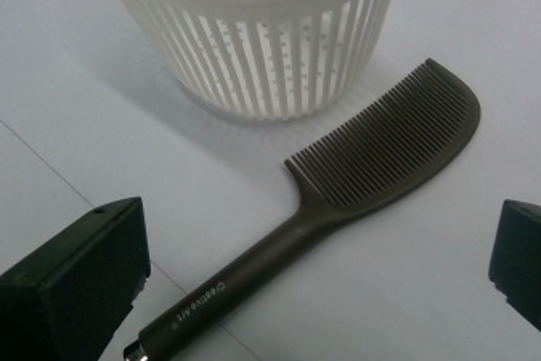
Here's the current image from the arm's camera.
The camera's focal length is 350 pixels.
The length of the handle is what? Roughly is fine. Approx. 10 cm.
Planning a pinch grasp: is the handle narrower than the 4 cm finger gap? Yep.
